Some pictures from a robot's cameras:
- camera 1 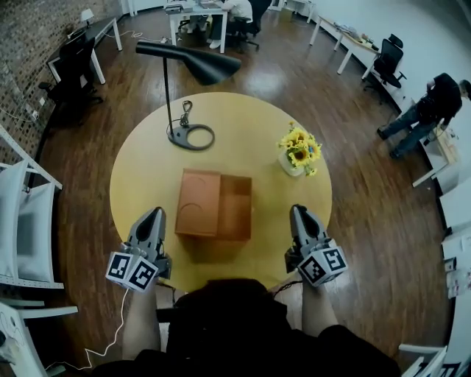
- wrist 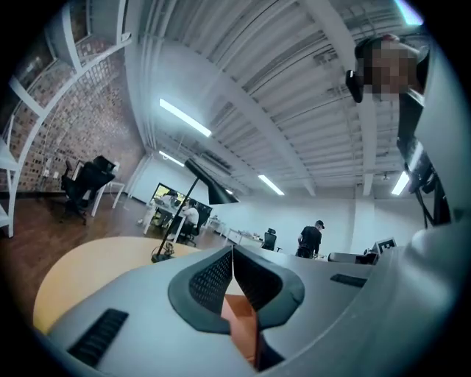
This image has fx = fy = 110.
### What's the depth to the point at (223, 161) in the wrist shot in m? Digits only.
4.03

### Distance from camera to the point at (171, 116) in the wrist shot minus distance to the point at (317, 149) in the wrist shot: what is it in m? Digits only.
0.43

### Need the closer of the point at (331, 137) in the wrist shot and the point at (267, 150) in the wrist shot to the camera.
point at (331, 137) in the wrist shot

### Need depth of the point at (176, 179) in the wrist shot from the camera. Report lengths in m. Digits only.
4.89

